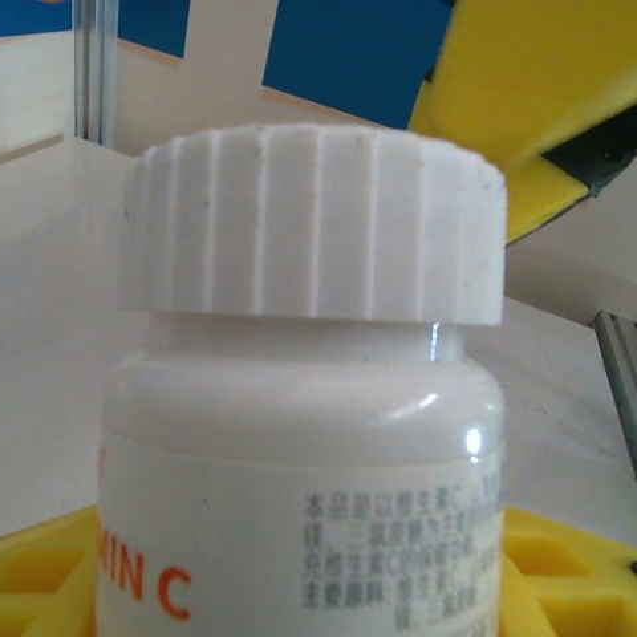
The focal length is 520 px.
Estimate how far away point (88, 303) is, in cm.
43.9
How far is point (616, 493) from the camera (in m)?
0.399
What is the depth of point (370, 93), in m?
0.612
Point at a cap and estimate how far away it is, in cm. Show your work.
Position in the image: (317, 224)
Endpoints: (309, 319), (319, 125)
Apparent span = √((319 - 309)² + (319 - 125)²) = 194 px
True span ≈ 1.5 cm
Distance = focal length · true span / apparent span = 520 · 1.5 / 194 = 4.0 cm
